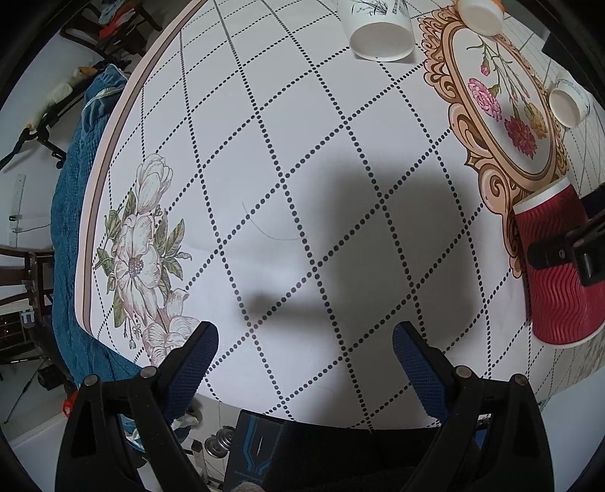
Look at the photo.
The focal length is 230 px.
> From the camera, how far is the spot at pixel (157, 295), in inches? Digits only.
6.3
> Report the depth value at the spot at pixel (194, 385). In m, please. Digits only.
0.078
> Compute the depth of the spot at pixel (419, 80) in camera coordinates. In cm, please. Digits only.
13.2
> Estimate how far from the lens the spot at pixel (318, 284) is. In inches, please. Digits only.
5.7
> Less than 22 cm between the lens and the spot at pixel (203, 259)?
yes
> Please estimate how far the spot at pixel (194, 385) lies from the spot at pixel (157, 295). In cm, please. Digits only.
11.3
